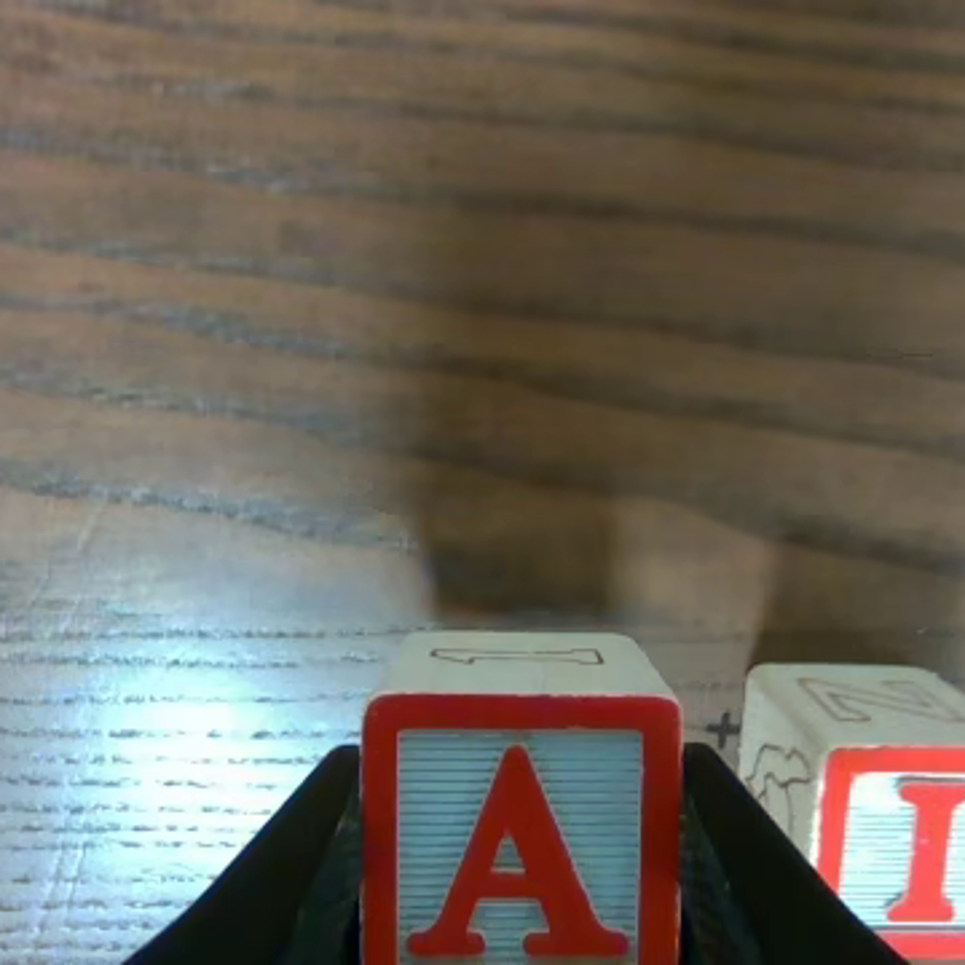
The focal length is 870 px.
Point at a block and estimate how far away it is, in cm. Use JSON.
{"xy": [521, 722], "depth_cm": 7.9}
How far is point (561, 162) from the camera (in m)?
0.126
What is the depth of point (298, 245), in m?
0.126
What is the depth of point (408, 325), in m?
0.128
